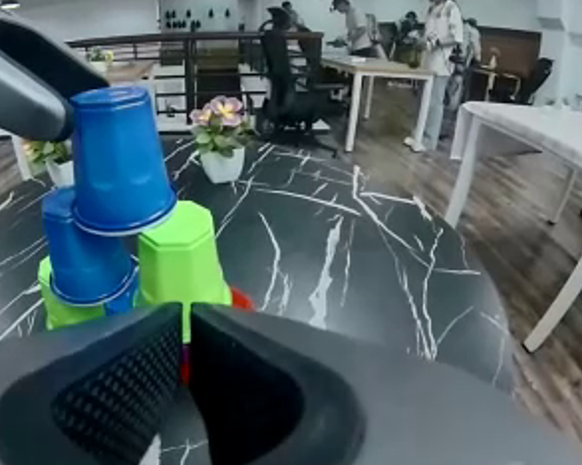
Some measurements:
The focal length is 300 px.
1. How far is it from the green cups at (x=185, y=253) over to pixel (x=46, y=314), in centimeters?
23.2 centimeters.
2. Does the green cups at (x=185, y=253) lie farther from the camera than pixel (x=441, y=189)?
No.
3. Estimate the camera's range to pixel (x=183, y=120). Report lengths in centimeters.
295.7 centimeters.
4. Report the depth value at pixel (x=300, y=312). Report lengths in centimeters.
33.9 centimeters.
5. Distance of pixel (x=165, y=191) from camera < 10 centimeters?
No.
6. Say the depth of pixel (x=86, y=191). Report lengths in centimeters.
14.7 centimeters.
